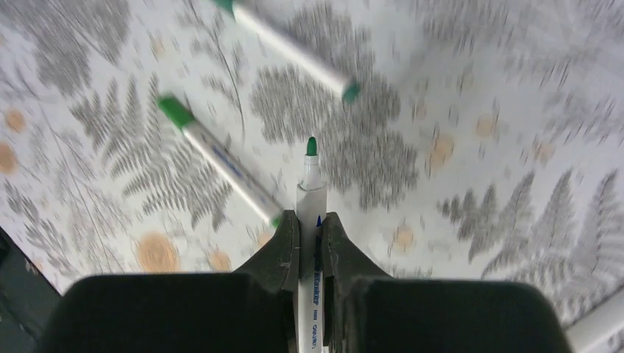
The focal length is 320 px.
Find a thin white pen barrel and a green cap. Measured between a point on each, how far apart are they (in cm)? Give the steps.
Thin white pen barrel: at (224, 163), depth ≈ 21.5 cm
Green cap: at (170, 104), depth ≈ 22.1 cm
Offset across the image ≈ 5.7 cm
Depth offset = 22.1 - 21.5 = 0.6 cm
Distance = √(offset across the image² + depth offset²) = √(5.7² + 0.6²) = 5.7 cm
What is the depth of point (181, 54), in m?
0.219
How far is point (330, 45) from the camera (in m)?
0.192
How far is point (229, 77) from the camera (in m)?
0.213
